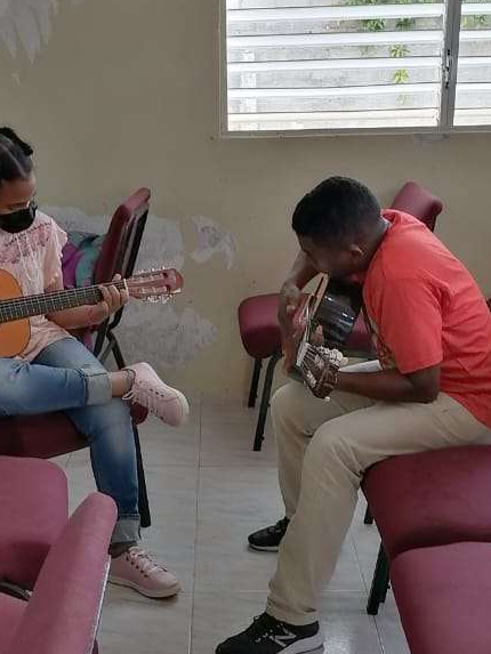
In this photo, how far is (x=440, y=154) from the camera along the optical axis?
12.4ft

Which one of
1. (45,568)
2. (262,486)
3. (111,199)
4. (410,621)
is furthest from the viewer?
(111,199)

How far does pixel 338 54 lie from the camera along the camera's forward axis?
12.0 ft

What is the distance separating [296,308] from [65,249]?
4.45ft

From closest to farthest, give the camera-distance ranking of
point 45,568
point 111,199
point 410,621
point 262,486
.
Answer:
point 45,568
point 410,621
point 262,486
point 111,199

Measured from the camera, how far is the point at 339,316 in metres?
2.49

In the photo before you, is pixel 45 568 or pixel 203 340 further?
pixel 203 340

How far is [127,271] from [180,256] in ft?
2.63

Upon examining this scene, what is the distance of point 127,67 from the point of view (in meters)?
3.70

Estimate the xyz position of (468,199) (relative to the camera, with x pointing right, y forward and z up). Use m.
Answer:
(0.82, 3.82, 0.46)

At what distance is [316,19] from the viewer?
361cm

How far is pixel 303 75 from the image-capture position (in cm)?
368

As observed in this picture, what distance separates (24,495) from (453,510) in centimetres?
88

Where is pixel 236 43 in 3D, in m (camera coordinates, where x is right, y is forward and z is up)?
(-0.04, 3.66, 0.99)

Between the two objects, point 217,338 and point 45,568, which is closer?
point 45,568

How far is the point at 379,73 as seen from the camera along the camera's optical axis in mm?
3676

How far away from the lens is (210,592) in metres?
2.60

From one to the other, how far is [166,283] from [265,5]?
4.11 ft

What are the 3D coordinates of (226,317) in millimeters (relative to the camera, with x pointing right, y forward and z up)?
(-76, 3942, 31)

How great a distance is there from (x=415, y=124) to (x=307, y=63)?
440mm

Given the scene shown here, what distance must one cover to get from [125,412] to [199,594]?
1.71 feet

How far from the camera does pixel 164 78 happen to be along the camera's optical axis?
3708 mm
